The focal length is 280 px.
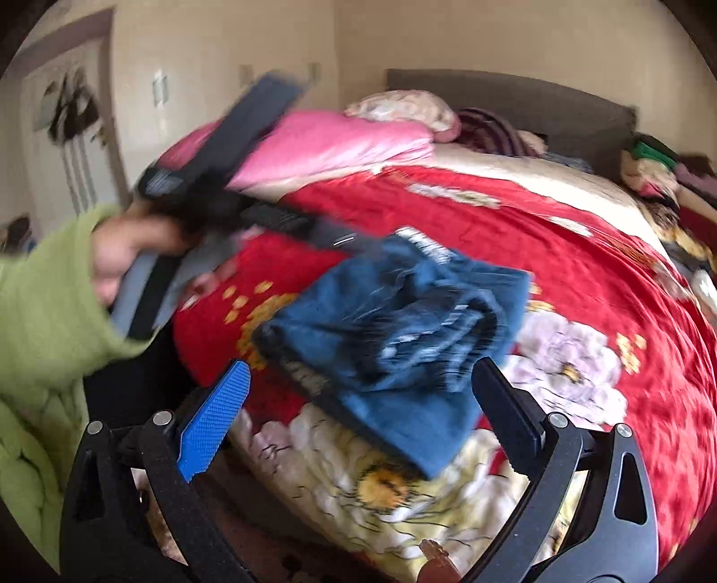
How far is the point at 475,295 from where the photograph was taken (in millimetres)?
199

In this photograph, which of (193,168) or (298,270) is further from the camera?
(298,270)

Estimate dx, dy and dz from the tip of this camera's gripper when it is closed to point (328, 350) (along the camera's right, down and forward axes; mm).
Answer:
(-22, 9, 64)

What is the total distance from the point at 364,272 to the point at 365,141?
2.546ft

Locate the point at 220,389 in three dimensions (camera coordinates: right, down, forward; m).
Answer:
(-0.050, 0.037, 0.086)

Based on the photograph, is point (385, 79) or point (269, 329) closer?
point (269, 329)

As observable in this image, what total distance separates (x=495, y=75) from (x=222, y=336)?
2373mm

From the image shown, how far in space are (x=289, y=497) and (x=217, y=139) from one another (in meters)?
0.256

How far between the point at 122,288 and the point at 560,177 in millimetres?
1409

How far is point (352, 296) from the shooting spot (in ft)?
0.772

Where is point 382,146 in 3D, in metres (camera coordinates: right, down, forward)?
(0.086, -0.495, 0.891)

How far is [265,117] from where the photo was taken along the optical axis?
0.134m

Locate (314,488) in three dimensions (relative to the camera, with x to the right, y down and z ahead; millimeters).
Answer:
(-32, 146, 160)

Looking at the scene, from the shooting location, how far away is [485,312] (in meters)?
0.203

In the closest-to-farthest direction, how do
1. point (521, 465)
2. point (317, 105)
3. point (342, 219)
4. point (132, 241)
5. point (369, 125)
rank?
1. point (521, 465)
2. point (132, 241)
3. point (342, 219)
4. point (369, 125)
5. point (317, 105)

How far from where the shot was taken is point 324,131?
83.1 cm

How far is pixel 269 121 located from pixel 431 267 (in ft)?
0.592

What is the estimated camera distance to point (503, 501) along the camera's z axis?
0.121 metres

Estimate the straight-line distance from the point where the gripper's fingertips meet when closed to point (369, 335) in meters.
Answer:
0.058

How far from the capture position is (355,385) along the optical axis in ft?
0.598

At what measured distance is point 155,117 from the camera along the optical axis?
138.9cm

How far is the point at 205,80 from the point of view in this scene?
1.526 m

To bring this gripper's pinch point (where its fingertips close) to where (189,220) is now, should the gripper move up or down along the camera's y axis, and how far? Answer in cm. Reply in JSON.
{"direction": "up", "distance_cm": 7.4}

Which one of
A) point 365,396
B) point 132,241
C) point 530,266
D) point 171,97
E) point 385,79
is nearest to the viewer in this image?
point 132,241

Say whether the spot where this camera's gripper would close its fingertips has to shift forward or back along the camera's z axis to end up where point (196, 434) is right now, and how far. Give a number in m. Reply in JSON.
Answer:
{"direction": "back", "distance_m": 0.063}

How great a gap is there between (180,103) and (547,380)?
255.3 cm

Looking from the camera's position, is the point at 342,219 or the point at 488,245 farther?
the point at 342,219
